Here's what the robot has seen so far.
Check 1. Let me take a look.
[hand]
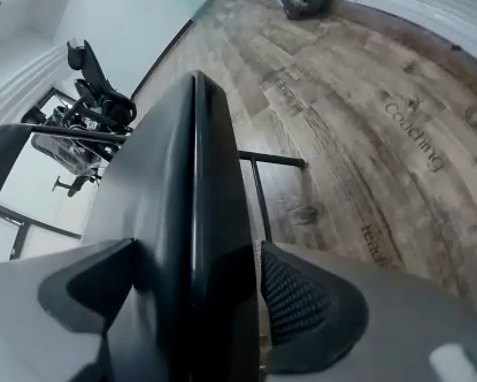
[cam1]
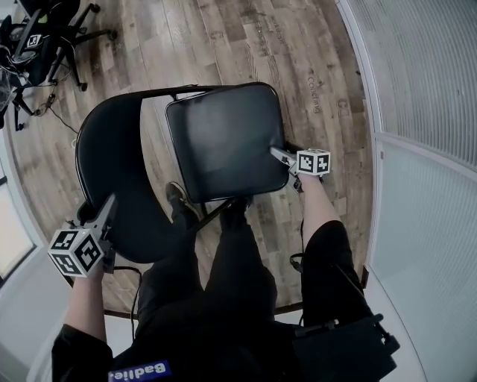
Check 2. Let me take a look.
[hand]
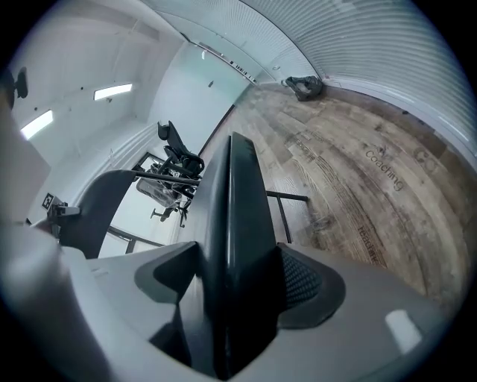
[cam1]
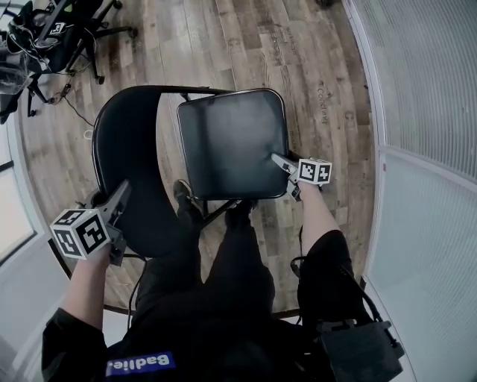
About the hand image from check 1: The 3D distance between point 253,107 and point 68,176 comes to 10.6 ft.
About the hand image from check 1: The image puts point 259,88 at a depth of 2.4 ft.
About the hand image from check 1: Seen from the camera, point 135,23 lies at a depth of 6.8 ft.
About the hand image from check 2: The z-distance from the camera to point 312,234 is 1.3 ft.
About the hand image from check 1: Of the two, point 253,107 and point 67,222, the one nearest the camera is point 253,107.
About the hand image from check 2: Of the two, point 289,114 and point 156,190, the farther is point 156,190.
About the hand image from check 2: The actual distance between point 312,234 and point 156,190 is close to 6.4 ft.
